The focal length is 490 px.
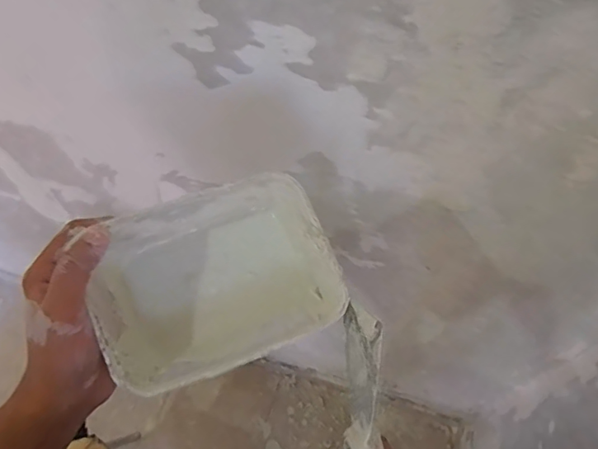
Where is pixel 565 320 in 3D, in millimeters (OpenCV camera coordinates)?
(389, 140, 710)

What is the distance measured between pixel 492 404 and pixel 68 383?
3.423ft

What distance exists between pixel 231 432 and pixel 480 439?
66.2 centimetres

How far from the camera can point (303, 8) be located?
0.41 metres

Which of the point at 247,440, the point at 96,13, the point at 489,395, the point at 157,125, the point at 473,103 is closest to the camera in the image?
the point at 473,103

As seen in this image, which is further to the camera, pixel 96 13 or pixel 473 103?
pixel 96 13

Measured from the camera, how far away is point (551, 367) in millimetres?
860

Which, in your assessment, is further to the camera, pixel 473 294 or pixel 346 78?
pixel 473 294

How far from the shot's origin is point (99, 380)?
34.2 cm

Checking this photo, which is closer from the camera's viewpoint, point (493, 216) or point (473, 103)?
point (473, 103)

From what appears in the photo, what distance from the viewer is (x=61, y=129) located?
0.70m

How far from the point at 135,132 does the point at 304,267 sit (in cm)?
37.5

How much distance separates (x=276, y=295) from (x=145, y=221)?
121 millimetres

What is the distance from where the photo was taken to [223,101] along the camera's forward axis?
1.754 ft

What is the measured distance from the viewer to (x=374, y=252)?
71.2cm

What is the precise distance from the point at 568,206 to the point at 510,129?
0.437 ft

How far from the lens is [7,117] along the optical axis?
70.9 cm

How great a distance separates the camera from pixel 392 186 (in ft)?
1.88

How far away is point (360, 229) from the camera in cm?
67.1

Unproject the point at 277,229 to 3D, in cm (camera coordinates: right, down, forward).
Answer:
(-1.8, 0.4, 41.1)

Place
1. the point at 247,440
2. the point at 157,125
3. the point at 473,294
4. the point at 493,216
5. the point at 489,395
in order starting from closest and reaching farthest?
1. the point at 493,216
2. the point at 157,125
3. the point at 473,294
4. the point at 489,395
5. the point at 247,440

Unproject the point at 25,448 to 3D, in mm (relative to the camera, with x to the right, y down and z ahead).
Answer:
(-182, 150, 326)

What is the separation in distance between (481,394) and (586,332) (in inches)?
17.72
